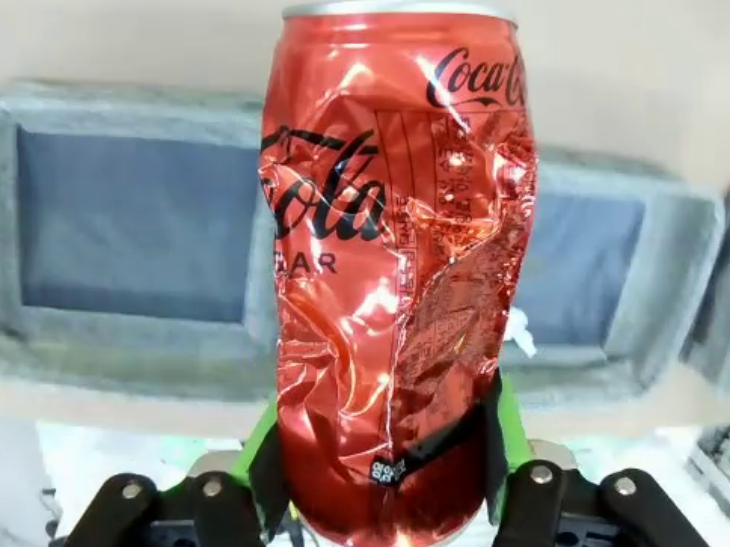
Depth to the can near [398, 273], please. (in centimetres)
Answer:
~10.1 centimetres
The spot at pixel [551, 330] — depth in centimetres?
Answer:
~51.4 centimetres
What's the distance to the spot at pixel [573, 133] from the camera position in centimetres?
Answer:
~44.2 centimetres
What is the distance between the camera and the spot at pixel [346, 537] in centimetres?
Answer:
~11.9 centimetres
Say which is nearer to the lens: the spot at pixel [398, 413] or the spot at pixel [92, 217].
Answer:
the spot at pixel [398, 413]
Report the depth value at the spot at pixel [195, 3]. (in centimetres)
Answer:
~36.1 centimetres
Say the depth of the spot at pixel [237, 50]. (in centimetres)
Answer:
~38.0 centimetres
